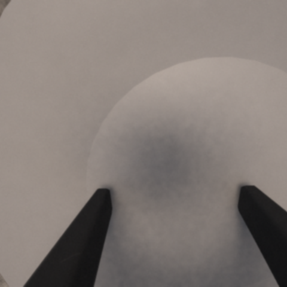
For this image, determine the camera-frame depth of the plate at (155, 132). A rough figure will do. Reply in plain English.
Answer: Maybe 10 cm.
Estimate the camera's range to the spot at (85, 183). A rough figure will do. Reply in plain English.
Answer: About 11 cm.
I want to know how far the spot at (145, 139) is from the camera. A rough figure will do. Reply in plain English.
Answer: Roughly 10 cm.
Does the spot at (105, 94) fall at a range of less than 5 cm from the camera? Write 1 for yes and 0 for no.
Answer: 0
